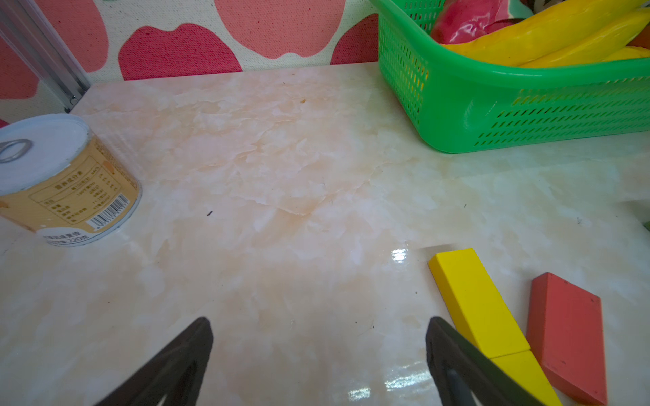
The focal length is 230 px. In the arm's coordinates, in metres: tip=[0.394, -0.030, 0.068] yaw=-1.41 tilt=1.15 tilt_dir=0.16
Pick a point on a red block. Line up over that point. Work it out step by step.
Red block: at (565, 312)
Spot straight below the gripper: (321, 349)
Error right in the picture: about 0.152 m
Error up in the picture: about 0.016 m
Picture right, in the arm's axes = (cos(yaw), sin(yaw)) = (cos(-1.41), sin(-1.41)) = (0.160, -0.987)
Picture up, in the arm's axes = (-sin(yaw), cos(yaw)) = (0.987, 0.160)
Move = error right * picture right + error up * picture up = 0.152 * (0.160, -0.987) + 0.016 * (0.987, 0.160) = (0.040, -0.147) m
Goal = tip + move = (0.394, -0.030) + (0.040, -0.147) = (0.434, -0.177) m
Length of the move = sqrt(0.040^2 + (-0.147)^2) = 0.152 m
Lined up already (within 0.02 m)? 0.152 >= 0.02, so no
